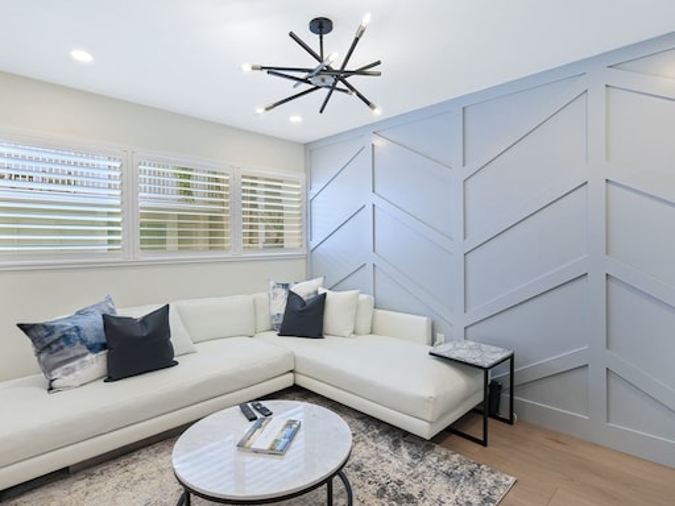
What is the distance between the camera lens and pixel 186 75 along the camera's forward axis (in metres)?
2.70

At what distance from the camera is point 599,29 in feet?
7.23

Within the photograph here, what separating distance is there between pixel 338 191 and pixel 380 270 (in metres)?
1.12

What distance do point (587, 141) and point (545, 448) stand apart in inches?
85.1

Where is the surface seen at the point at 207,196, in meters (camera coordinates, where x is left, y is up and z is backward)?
(1.40, 0.60, -3.78)

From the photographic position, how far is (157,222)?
3.40 m

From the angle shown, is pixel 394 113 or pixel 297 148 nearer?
pixel 394 113

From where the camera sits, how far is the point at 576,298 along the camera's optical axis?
8.67ft

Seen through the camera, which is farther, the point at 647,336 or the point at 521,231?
the point at 521,231

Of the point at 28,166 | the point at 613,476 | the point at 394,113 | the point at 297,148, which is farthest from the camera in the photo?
the point at 297,148

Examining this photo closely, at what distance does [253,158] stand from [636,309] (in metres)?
3.71

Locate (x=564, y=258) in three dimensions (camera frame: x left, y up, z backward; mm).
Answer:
(-1674, -42, -2685)

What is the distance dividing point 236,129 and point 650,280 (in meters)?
3.86

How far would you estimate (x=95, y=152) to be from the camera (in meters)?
3.00

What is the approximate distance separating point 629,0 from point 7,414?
4088mm

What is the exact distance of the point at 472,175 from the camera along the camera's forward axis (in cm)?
313

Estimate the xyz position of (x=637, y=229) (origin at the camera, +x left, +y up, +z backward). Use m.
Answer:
(-1.96, 0.15, -2.40)

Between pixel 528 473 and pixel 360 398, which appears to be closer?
pixel 528 473

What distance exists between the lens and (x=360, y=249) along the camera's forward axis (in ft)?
13.3

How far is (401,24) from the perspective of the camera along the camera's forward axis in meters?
2.12

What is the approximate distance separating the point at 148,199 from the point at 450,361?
3.04m

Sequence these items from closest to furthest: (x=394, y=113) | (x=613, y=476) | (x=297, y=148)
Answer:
(x=613, y=476) < (x=394, y=113) < (x=297, y=148)

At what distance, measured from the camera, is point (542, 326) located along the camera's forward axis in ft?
9.19
